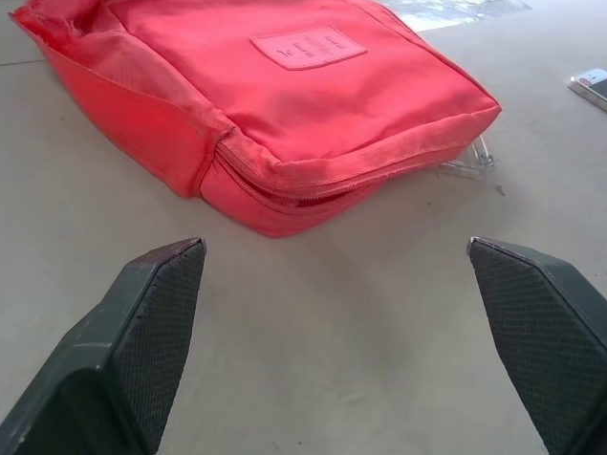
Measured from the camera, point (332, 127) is 18 centimeters away.
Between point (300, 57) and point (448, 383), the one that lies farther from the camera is point (300, 57).
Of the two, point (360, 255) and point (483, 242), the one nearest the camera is point (483, 242).
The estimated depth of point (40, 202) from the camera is 16 centimeters.
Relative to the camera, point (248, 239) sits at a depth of 17 centimeters.
